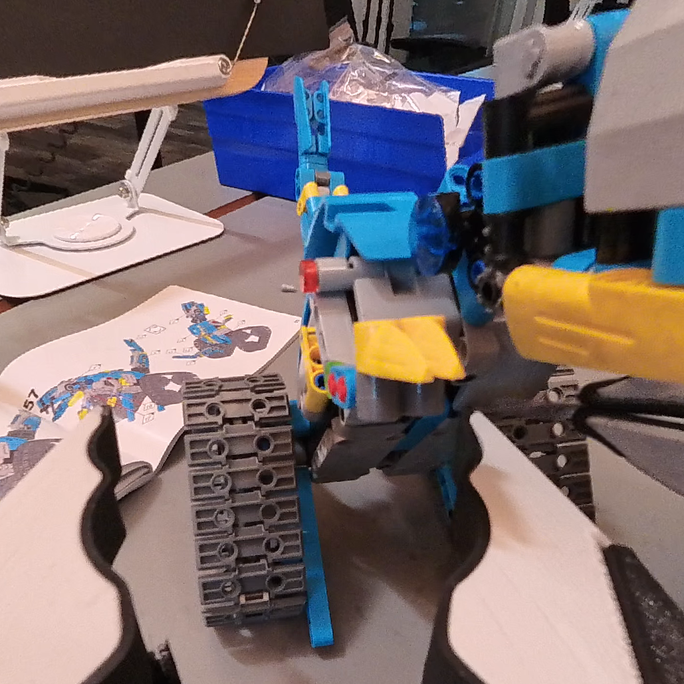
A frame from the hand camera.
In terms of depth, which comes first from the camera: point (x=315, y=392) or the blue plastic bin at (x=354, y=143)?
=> point (x=315, y=392)
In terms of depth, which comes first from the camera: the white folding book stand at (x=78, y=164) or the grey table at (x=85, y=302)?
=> the grey table
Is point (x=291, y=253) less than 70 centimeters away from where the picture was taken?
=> yes
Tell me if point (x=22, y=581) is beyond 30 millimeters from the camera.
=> yes
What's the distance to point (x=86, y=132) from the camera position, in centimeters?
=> about 343.9 centimeters
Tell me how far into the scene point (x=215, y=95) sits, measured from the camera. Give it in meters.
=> about 0.488 meters
